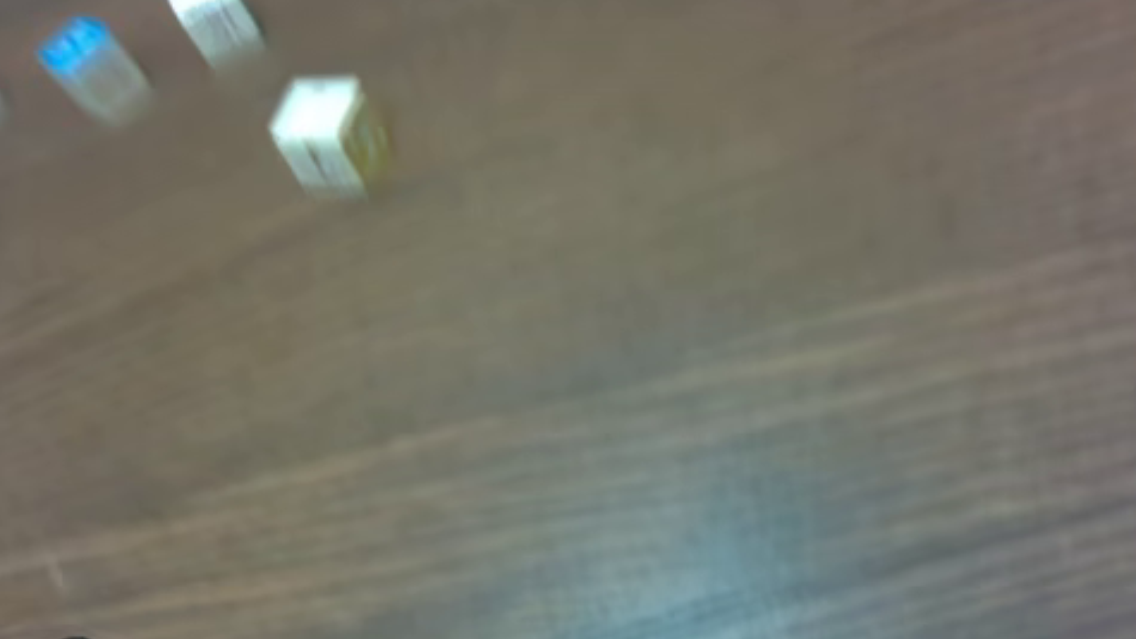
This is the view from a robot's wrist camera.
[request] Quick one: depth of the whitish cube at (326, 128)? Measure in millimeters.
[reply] approximately 286 millimeters
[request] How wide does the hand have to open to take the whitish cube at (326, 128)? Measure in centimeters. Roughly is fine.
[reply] approximately 4 centimeters
